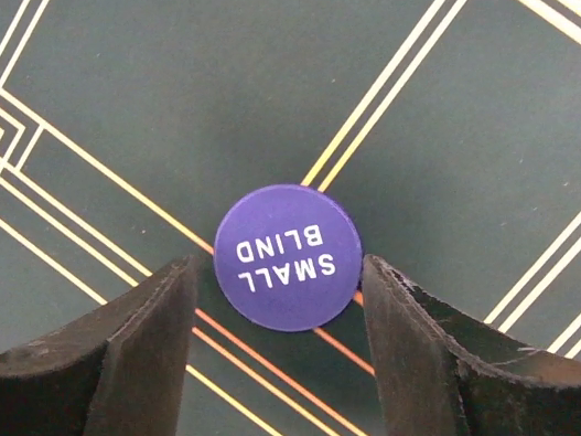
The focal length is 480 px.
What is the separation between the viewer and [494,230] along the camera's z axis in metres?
0.146

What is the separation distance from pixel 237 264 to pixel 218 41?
0.070 metres

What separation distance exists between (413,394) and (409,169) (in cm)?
7.4

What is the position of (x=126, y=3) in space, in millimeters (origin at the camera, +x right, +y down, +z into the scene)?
(-53, -68, 150)

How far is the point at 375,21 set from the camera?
141 mm

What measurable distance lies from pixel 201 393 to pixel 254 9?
0.129m

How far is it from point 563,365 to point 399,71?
0.098 meters

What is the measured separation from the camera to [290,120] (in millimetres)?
149

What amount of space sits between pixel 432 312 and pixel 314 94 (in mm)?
78

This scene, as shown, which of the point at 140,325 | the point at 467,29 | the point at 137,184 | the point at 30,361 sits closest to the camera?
the point at 30,361

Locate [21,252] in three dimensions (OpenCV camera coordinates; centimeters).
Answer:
(-9.7, 1.2, 17.0)

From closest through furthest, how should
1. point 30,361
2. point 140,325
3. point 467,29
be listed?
point 30,361
point 140,325
point 467,29

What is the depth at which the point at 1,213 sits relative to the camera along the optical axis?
0.553 feet

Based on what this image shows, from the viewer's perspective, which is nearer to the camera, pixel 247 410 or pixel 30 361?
pixel 30 361

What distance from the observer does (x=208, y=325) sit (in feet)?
0.538

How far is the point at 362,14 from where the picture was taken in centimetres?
14.1

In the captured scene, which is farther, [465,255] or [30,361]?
[465,255]

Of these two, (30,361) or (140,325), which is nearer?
(30,361)

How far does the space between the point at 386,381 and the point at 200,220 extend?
0.078 meters

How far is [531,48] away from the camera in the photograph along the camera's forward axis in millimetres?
136

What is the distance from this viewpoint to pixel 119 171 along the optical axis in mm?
160

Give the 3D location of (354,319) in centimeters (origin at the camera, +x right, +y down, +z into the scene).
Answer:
(2.1, 3.3, 15.7)

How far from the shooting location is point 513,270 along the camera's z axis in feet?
0.482
